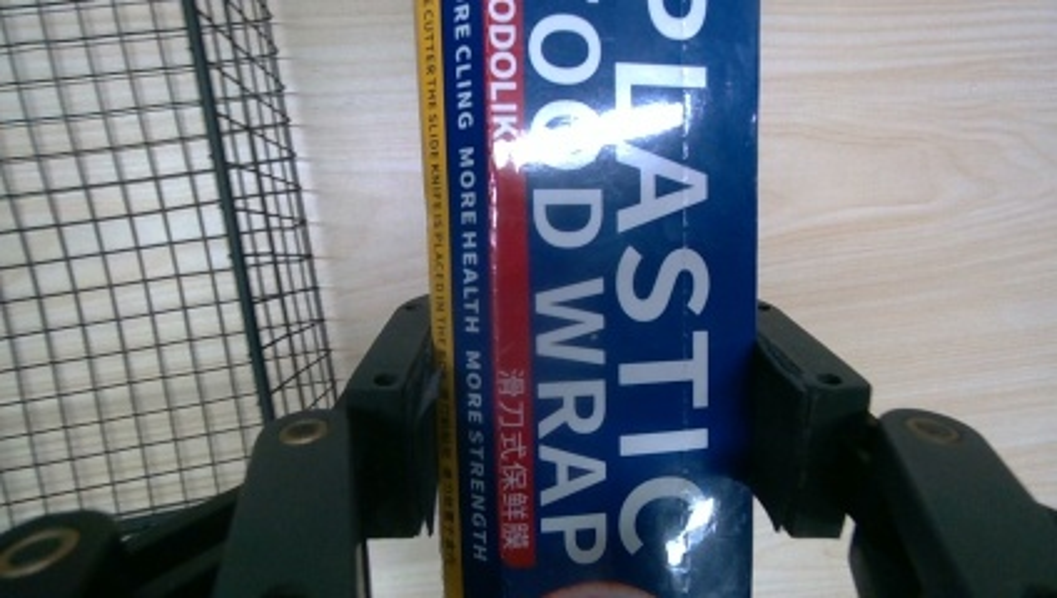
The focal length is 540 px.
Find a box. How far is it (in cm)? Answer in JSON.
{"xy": [589, 95], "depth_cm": 7.4}
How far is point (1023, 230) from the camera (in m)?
0.255
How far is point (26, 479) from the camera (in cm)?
21.3
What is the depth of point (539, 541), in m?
0.077
